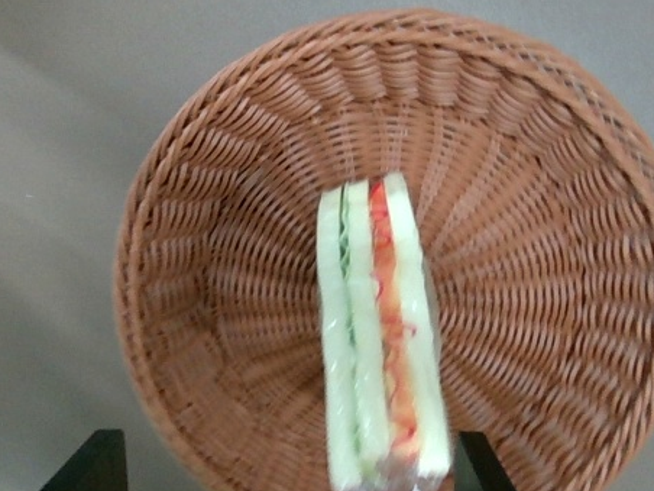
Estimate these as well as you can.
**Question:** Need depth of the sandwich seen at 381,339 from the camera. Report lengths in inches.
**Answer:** 9.6 inches

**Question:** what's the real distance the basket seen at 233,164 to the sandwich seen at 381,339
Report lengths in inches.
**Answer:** 5.2 inches

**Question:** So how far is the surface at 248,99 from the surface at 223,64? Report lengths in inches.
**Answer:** 2.1 inches

